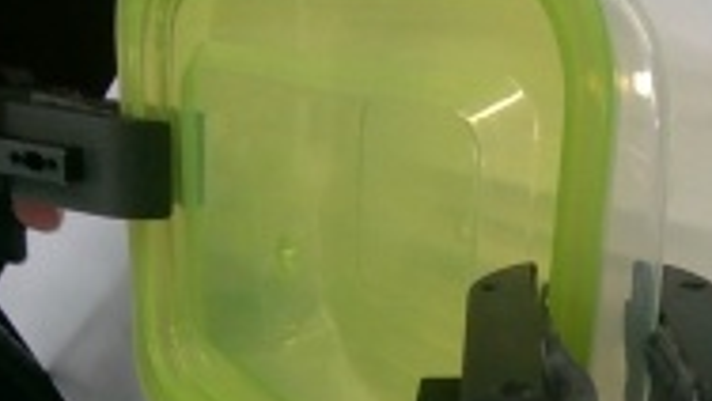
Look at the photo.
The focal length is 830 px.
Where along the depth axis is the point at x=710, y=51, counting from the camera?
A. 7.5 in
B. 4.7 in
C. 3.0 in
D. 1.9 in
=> A
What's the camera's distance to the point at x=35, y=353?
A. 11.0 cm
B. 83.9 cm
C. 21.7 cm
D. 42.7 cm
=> D
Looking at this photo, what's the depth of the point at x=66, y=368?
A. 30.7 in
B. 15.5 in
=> B
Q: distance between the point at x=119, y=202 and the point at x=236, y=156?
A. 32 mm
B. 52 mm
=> A
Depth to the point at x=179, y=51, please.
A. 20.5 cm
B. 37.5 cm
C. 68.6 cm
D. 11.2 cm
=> A
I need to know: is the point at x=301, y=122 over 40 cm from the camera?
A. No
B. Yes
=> A
